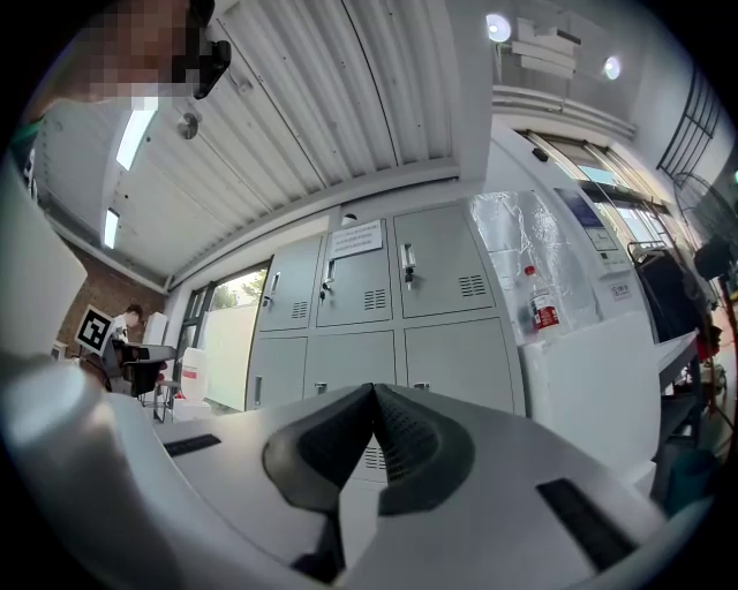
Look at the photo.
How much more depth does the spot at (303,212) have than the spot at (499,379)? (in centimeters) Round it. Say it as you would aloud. one hundred twenty-five centimetres
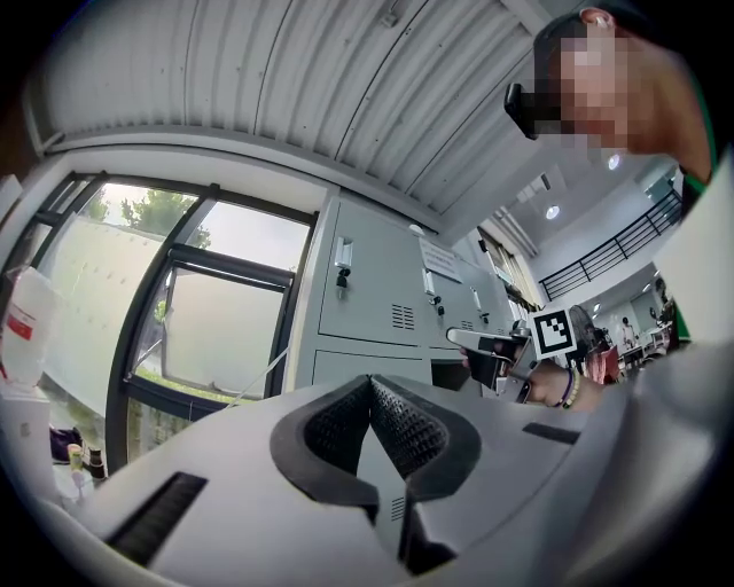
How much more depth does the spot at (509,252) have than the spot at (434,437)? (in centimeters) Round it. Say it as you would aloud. four hundred sixty-one centimetres
